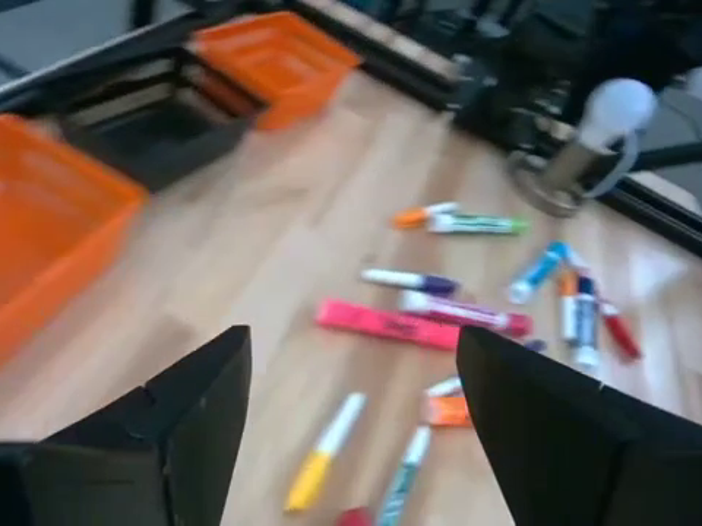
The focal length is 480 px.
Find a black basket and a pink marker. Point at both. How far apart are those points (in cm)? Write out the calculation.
Black basket: pixel (168, 117), depth ≈ 44.8 cm
Pink marker: pixel (421, 304), depth ≈ 38.3 cm
Difference in the image plane ≈ 28.4 cm
Depth difference = 44.8 − 38.3 = 6.5 cm
Total distance = √(difference in the image plane² + depth difference²) = √(28.4² + 6.5²) = 29.1 cm
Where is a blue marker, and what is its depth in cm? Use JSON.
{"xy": [544, 265], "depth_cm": 47.3}
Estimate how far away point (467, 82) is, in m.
0.652
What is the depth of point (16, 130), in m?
0.307
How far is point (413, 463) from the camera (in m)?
0.301
